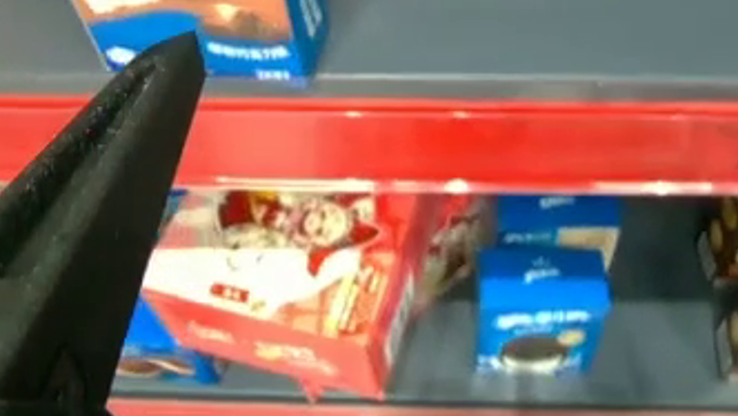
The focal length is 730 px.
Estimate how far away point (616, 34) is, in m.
0.323
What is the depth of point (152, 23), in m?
0.281
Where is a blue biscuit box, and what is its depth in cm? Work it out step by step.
Location: (543, 308)
Edges: (479, 310), (607, 310)
Apparent size = 607 - 479 = 128 px
Physical size ~ 9.7 cm
Depth = focal length * physical size / apparent size = 730 * 9.7 / 128 = 55.3 cm
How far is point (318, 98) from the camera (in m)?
0.300
